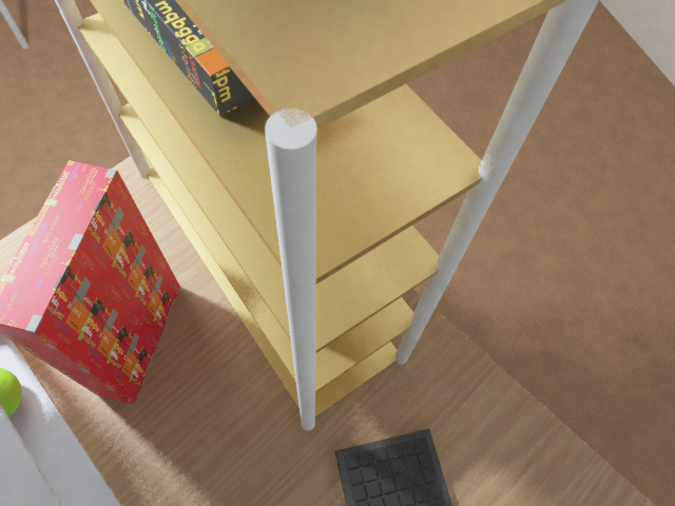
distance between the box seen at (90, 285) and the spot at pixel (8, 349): 12.2 inches
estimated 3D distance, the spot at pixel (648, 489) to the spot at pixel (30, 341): 65.5 inches
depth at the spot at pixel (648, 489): 60.5 inches
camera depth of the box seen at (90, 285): 21.7 inches
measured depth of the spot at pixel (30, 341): 20.1 inches
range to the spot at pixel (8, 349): 29.8 inches
